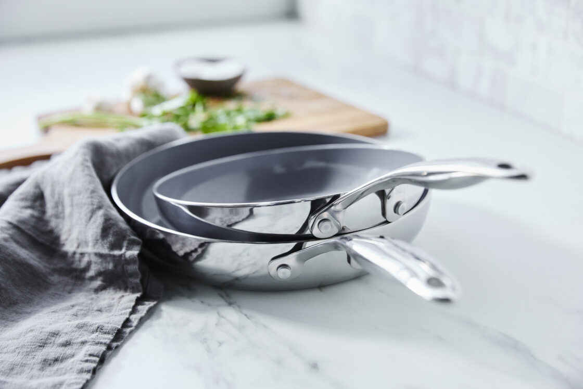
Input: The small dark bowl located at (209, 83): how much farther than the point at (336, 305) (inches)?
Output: 22.8
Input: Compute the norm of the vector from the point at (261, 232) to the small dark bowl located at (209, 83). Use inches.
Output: 24.7
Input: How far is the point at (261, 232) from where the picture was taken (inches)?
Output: 26.0
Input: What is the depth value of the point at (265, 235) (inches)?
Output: 26.1
